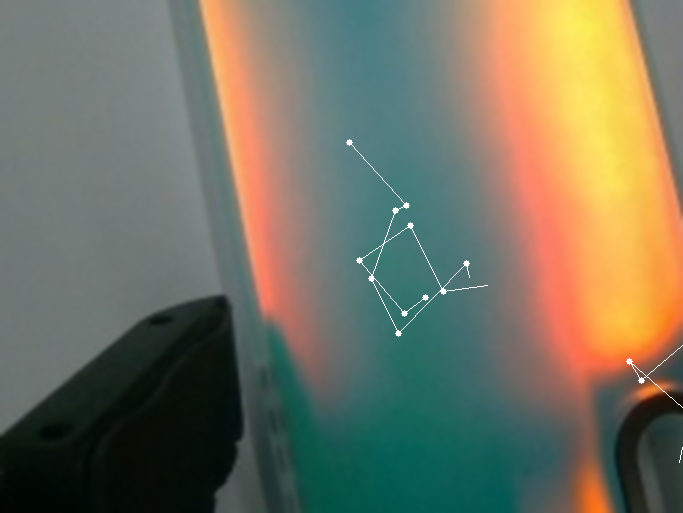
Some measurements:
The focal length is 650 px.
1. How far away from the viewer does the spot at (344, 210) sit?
~111 mm
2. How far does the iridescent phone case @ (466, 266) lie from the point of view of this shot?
~109 mm
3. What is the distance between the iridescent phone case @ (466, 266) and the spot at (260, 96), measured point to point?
~45 mm
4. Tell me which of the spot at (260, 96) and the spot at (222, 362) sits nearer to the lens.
the spot at (222, 362)
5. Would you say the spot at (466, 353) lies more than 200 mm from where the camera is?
no
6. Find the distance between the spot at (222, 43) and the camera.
~116 mm
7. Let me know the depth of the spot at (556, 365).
~106 mm
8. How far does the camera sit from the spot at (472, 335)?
~107 mm
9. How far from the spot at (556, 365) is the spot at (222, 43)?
~79 mm
